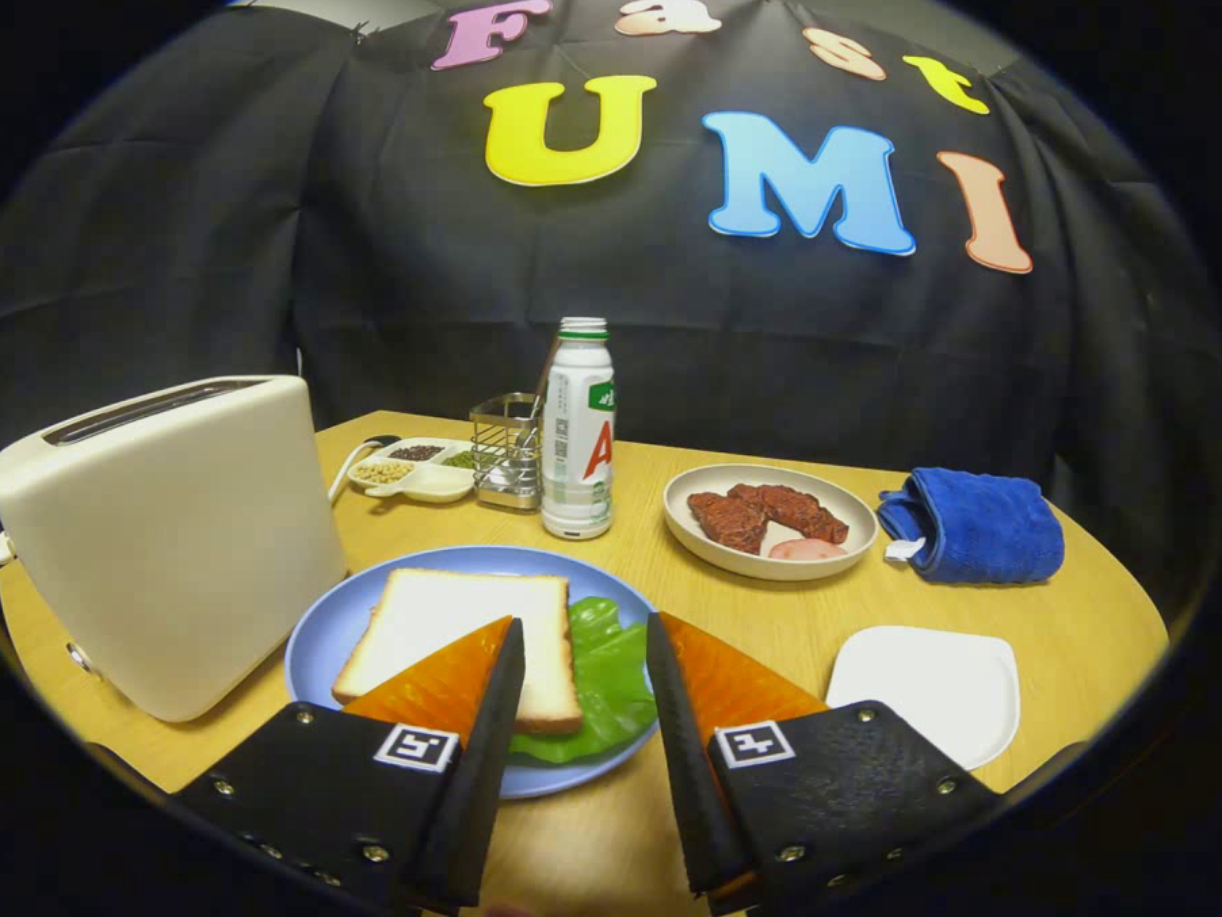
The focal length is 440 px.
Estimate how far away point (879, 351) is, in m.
0.59
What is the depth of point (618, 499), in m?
0.48
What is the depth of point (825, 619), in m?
0.27
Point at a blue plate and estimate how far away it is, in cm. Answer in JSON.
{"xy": [328, 645], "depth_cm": 19.8}
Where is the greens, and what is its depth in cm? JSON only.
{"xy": [610, 680], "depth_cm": 17.8}
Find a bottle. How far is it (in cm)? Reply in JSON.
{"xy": [579, 435], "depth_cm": 35.6}
